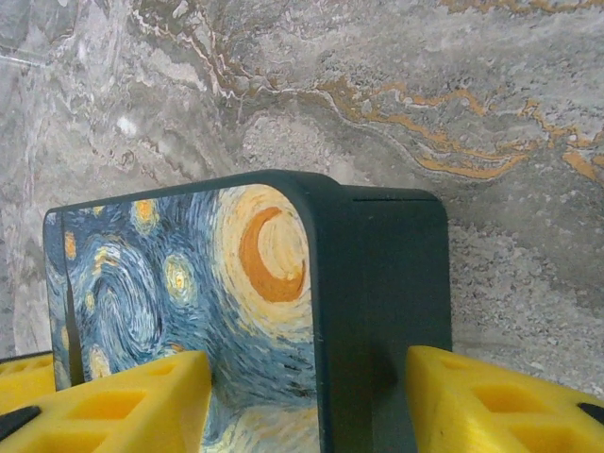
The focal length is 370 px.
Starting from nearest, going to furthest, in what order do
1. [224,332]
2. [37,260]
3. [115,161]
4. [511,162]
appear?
[224,332] < [511,162] < [115,161] < [37,260]

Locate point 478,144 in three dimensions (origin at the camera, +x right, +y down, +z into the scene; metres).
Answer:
(0.057, -0.027, 0.120)

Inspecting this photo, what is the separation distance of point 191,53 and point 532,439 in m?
0.236

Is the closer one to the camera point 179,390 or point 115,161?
point 179,390

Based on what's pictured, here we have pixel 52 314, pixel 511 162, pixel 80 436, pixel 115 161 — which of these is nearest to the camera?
pixel 80 436

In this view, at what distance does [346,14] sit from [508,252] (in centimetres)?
11.0

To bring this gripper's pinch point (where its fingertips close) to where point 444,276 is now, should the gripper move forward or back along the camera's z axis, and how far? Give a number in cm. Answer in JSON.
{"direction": "forward", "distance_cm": 2.9}

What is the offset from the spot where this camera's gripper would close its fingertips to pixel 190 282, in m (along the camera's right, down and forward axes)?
(-0.031, -0.021, 0.004)

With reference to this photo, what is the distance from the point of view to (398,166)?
0.138 metres

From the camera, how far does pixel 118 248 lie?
12.4 cm

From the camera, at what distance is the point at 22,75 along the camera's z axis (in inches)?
17.62

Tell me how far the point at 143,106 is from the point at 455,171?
8.74 inches

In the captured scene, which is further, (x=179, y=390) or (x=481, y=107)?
(x=481, y=107)

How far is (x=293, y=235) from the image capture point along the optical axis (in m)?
0.073

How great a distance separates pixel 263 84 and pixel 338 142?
56 millimetres

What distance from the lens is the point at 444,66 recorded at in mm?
125

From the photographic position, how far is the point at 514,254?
0.115 m

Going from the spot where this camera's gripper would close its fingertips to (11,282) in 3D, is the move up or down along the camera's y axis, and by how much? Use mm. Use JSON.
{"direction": "down", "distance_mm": 48}

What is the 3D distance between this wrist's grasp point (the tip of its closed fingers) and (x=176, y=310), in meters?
0.039

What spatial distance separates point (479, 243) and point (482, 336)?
0.102ft

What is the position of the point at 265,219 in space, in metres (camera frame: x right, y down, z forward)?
(-0.008, -0.002, 0.077)

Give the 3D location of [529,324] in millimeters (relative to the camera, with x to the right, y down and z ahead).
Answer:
(70, 30, 113)

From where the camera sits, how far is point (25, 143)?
17.93 inches

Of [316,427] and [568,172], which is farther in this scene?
[568,172]

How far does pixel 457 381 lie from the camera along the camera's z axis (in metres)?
0.072

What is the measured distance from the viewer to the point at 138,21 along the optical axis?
0.845 feet

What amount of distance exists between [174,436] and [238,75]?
0.171m
